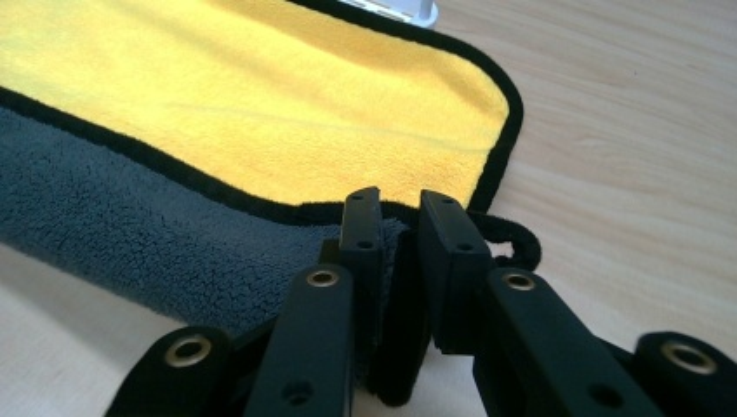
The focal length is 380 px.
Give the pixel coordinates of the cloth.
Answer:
[263, 96]

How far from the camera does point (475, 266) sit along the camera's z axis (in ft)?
0.248

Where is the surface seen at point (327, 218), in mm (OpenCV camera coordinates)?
(-17, 4, 163)

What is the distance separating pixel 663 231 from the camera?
188 mm

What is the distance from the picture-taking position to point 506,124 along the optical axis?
8.57 inches

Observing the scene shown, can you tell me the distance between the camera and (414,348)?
0.374 ft

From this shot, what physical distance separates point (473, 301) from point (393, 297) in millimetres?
37

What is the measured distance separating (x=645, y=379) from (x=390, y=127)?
171mm

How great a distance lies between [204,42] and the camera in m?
0.244

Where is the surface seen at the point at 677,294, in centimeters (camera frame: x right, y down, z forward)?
(13.9, 3.9, 16.8)

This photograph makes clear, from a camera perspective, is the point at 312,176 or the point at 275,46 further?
the point at 275,46

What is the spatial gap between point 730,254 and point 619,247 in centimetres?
5.6

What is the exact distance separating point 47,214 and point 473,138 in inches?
7.81

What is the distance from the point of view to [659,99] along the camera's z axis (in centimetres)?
25.6

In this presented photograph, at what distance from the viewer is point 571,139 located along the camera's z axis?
224 millimetres

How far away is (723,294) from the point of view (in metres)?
0.170

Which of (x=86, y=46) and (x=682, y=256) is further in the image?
(x=86, y=46)

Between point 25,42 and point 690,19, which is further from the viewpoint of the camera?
point 690,19
